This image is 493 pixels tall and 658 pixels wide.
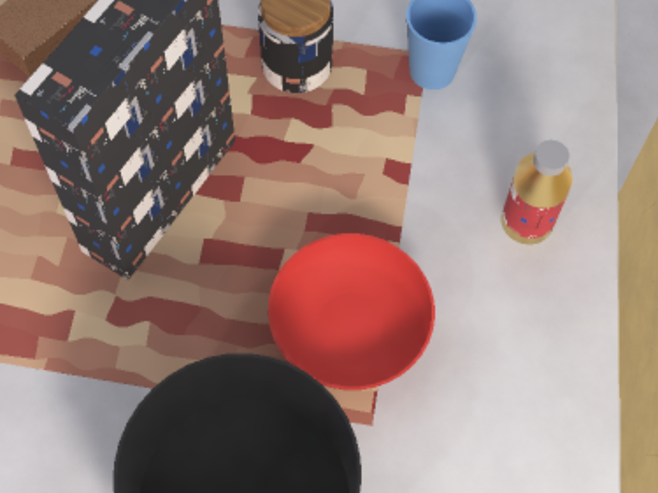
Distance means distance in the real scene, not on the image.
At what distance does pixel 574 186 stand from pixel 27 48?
582mm

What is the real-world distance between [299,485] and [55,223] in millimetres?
358

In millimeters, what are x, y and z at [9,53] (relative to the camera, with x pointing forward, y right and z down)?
(1216, -339, -205)

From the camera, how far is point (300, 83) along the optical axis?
1201 millimetres

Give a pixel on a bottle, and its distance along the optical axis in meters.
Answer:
(537, 193), 1.066 meters

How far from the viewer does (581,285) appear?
114.0 centimetres

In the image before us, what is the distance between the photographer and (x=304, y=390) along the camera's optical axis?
1011 mm

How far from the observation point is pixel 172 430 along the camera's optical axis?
1069mm

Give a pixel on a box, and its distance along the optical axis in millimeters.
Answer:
(44, 13), 1215 millimeters

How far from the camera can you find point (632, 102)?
1966 millimetres

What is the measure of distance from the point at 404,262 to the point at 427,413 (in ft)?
0.47

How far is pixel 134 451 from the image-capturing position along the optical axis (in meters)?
0.99

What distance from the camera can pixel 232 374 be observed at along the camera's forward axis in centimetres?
102.1

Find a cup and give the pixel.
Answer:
(437, 23)

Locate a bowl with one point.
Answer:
[351, 311]

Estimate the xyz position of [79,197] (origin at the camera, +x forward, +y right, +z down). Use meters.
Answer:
(0.998, -0.215, -0.042)

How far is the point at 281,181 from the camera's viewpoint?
3.874ft
